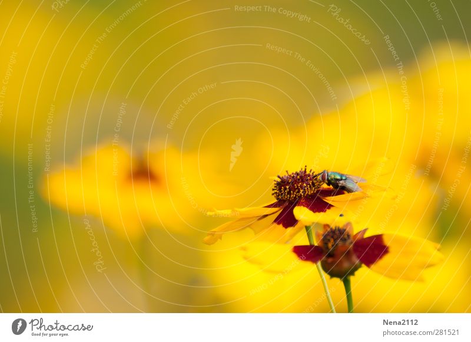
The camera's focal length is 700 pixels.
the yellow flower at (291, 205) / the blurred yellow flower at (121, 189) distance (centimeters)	3.5
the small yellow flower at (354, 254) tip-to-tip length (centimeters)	3.3
